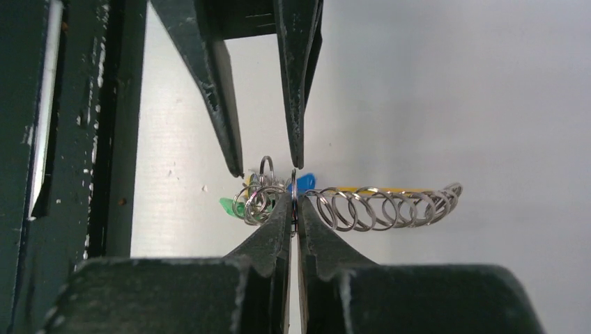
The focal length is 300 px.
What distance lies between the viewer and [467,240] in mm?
305

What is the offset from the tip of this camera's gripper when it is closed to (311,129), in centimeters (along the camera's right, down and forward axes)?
(1.5, -5.6, 16.4)

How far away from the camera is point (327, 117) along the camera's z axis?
12.42 inches

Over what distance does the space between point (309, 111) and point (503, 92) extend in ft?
0.706

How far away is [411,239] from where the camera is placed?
0.303 meters

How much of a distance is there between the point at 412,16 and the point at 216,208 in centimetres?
29.9

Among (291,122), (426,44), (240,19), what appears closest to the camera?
(291,122)

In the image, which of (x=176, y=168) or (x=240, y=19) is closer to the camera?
(x=240, y=19)

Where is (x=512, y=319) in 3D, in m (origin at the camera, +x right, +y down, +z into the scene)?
(0.022, 0.016, 0.030)

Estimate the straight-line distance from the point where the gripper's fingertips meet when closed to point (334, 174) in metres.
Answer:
0.164

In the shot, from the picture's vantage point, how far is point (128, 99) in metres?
0.325

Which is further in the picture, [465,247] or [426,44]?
[426,44]

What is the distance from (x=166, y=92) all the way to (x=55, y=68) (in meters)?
0.118

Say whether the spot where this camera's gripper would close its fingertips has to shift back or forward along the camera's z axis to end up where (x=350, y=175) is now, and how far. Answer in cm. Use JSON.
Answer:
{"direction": "forward", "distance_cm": 15.9}

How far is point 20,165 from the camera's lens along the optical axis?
29.5cm

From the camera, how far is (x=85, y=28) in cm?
31.6

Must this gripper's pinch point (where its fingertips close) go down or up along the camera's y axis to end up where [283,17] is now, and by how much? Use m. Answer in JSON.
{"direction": "up", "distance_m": 0.073}

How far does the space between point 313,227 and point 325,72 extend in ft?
0.833

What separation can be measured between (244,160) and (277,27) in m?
0.204

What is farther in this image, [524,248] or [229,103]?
[524,248]

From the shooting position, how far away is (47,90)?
0.306 m

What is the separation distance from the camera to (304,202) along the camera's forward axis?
0.420ft

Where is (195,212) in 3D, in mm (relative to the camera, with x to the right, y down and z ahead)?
(-103, 45, 300)

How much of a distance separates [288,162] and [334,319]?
27.2cm

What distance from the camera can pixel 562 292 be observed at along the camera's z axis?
30.2cm

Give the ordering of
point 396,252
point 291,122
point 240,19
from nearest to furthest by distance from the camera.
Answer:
point 291,122 → point 240,19 → point 396,252

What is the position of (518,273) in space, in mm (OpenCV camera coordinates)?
(225, 108, 303)
